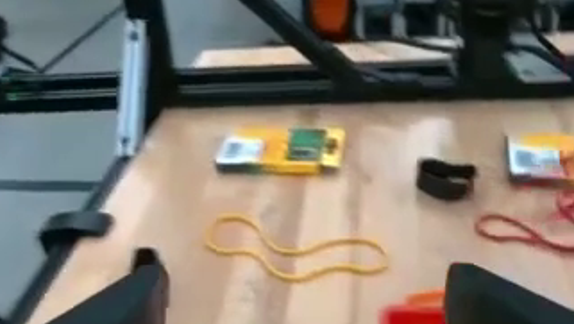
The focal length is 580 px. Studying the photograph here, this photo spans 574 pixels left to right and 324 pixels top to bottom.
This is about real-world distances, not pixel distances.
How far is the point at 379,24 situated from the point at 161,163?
1.858m

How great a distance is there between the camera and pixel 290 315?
1.273ft

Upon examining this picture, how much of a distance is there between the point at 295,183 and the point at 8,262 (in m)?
1.541

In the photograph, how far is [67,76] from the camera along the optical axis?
0.747m

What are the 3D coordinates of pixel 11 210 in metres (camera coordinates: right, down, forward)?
(-0.998, 0.175, 2.019)

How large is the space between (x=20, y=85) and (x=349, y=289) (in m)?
0.542

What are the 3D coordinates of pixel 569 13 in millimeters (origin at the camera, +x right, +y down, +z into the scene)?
(1049, -550, 2246)

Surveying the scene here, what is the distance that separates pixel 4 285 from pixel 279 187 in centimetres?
145.5

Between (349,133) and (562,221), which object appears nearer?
(562,221)

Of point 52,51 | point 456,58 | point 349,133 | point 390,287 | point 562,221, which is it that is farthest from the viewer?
point 52,51

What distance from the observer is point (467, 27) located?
0.616m

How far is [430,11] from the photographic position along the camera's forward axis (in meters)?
2.186

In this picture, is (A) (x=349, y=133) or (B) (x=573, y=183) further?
(A) (x=349, y=133)

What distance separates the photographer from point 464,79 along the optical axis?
2.082 ft

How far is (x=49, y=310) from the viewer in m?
0.408

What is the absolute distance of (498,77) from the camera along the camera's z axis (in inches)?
24.81

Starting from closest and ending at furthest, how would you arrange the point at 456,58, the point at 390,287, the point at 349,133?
the point at 390,287 < the point at 349,133 < the point at 456,58

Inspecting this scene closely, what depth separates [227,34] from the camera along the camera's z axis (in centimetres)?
318.8

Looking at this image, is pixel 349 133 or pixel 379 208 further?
pixel 349 133

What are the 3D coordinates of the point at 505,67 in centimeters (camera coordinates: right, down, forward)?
(22.8, -9.9, 62.8)

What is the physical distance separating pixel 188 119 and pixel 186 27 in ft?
9.274

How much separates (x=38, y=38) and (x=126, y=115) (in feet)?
10.156

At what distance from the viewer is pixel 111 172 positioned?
0.571 m
